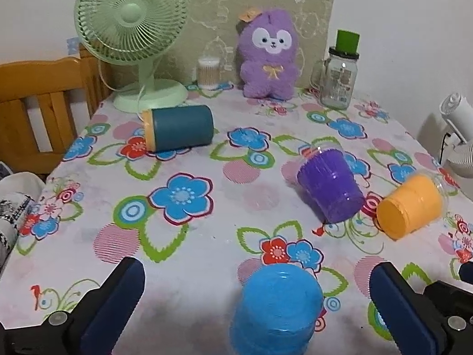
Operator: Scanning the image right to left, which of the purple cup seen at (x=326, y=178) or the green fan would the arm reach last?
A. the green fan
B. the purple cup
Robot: A
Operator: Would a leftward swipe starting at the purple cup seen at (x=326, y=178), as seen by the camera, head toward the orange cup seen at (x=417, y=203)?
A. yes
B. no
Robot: B
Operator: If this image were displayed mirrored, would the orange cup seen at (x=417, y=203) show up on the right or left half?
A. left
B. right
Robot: A
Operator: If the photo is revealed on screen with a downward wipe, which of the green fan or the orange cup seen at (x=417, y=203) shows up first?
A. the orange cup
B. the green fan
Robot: B
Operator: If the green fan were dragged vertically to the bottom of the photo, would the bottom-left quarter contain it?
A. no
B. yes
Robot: B
